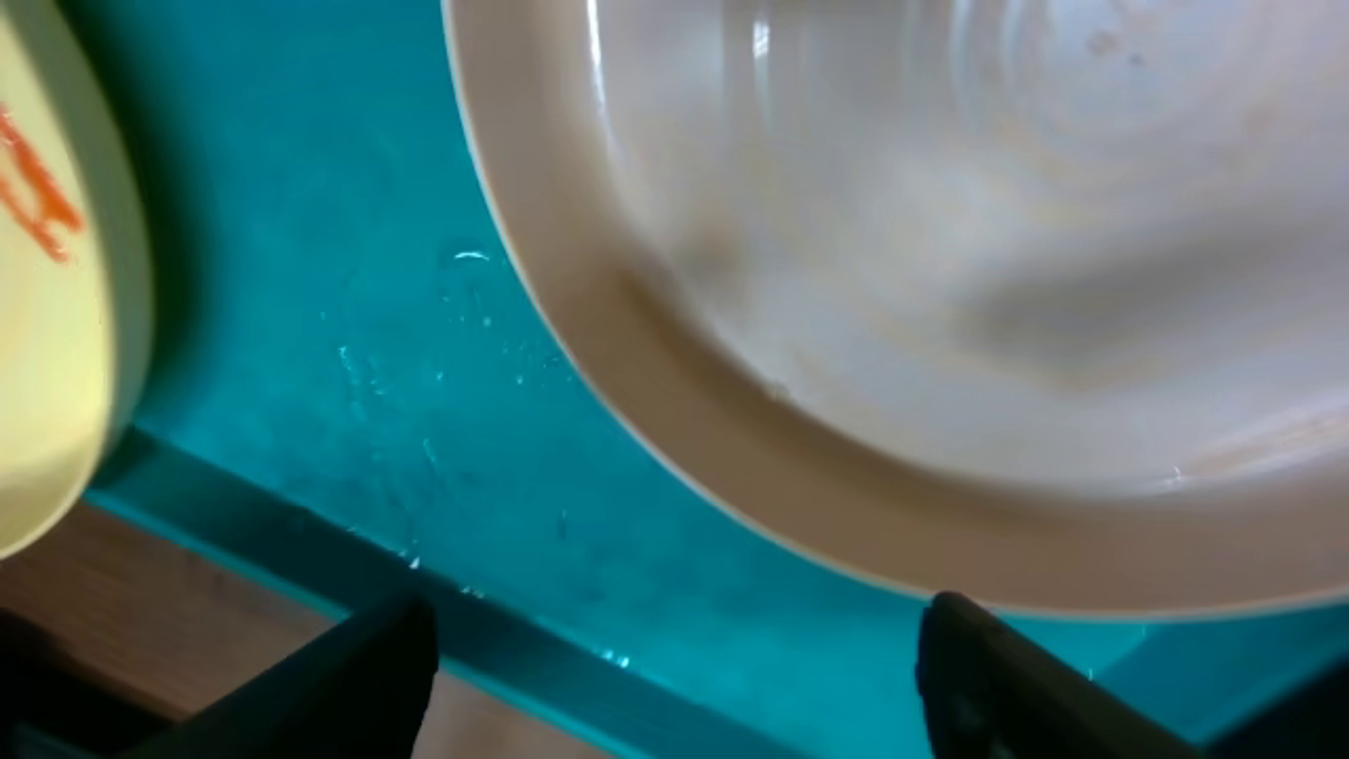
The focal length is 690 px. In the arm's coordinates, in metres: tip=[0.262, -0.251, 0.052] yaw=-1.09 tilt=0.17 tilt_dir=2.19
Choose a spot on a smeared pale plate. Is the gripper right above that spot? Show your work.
Smeared pale plate: at (57, 431)
Where the gripper would land: (710, 463)
Error right in the image ≈ -0.166 m
Error up in the image ≈ -0.017 m, after correcting for the viewing angle (in raw pixels, the point is above the landing spot)
Image right, in the arm's axes = (cos(yaw), sin(yaw)) = (cos(-1.09), sin(-1.09)) = (0.462, -0.887)
Image up, in the arm's axes = (-sin(yaw), cos(yaw)) = (0.887, 0.462)
Move = error right · image right + error up · image up = -0.166 · (0.462, -0.887) + (-0.017) · (0.887, 0.462) = (-0.092, 0.139) m
New position = tip + move = (0.262, -0.251) + (-0.092, 0.139) = (0.170, -0.112) m
Distance to move = √((-0.092)² + 0.139²) = 0.167 m
Lined up (within 0.02 m)? 0.167 ≥ 0.02, so no
